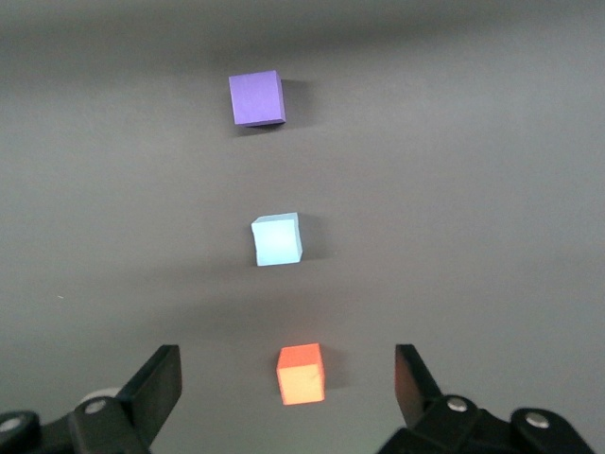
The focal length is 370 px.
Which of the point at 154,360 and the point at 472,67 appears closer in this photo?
the point at 154,360

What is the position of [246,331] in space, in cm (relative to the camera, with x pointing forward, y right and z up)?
(60.2, -9.7, -17.0)

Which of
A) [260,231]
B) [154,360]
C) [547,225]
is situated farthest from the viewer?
[547,225]

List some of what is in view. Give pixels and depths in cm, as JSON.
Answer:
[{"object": "purple block", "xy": [257, 98], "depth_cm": 46.5}]

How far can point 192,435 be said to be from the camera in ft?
2.13

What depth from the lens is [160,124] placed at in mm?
540

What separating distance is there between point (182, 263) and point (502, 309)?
1.676 ft

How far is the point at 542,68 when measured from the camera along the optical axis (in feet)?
1.64

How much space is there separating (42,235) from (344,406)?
57.3cm

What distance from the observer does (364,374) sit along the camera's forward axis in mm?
607

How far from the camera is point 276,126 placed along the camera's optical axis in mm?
533

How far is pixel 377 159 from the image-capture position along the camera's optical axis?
1.758 ft

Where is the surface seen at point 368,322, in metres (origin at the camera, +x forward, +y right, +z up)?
(0.588, 0.102, -0.150)

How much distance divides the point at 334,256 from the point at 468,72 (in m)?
0.33

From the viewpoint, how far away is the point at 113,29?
0.52m

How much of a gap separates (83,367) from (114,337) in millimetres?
87

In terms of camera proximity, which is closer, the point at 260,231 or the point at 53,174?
the point at 260,231

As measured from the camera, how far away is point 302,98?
0.52 m
